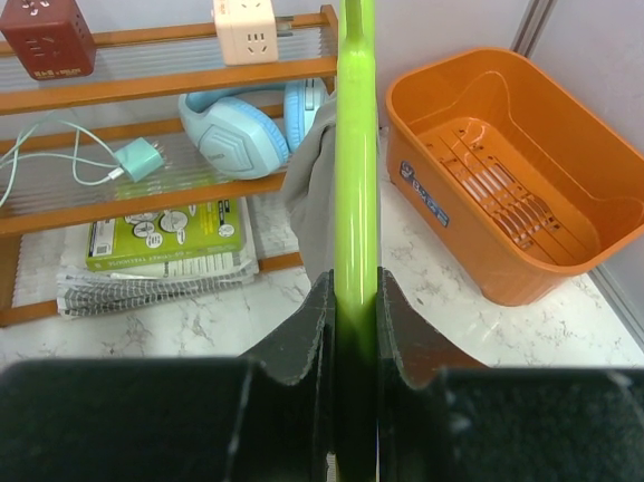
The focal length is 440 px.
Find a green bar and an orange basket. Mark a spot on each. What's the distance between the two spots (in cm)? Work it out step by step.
Green bar: at (355, 146), depth ~ 12.2 cm
Orange basket: at (529, 189), depth ~ 75.6 cm
Gap in the image plane ~ 29.3 cm
Depth gap = 75.6 - 12.2 = 63.4 cm
Distance = sqrt(gap in the image plane**2 + depth gap**2) = sqrt(29.3**2 + 63.4**2) = 69.8 cm
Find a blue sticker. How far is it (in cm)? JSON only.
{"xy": [407, 172], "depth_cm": 66.9}
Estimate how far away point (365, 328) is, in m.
0.112
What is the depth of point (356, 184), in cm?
11.9
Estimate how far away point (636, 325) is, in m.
0.672
